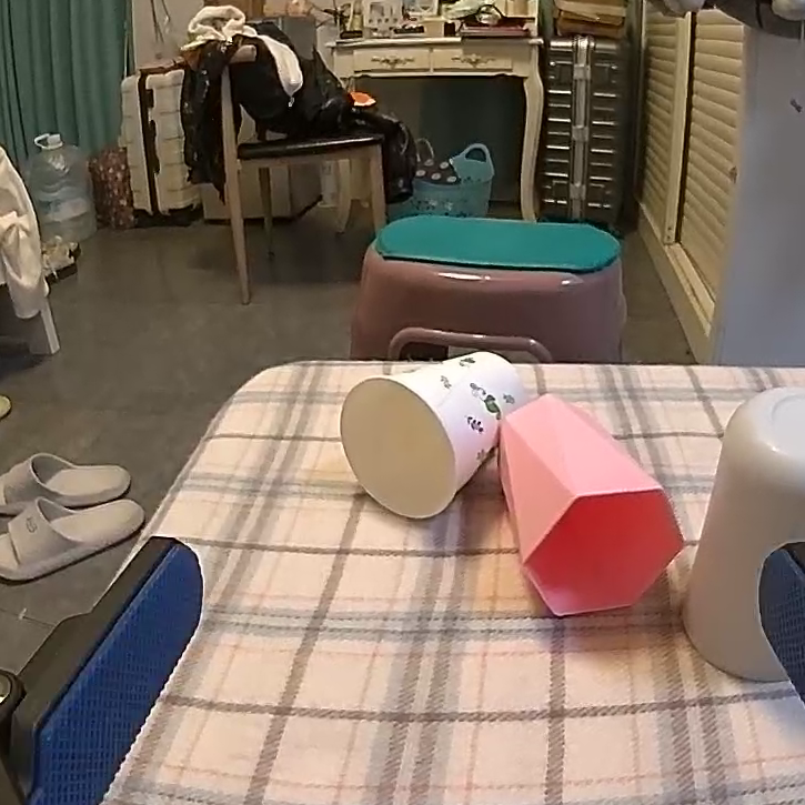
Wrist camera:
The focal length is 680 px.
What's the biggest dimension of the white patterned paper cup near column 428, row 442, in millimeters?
Roughly 94 millimeters at its longest.
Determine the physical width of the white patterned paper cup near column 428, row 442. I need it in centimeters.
My estimate is 6.4 centimeters.
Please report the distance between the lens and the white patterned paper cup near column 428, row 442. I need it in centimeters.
Close to 30.7 centimeters.
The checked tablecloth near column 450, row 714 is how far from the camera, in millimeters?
Looks like 226 millimeters.
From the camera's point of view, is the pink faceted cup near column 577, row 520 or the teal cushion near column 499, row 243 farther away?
The teal cushion is the more distant one.
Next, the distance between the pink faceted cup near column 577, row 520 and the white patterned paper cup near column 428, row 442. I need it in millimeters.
Around 85 millimeters.
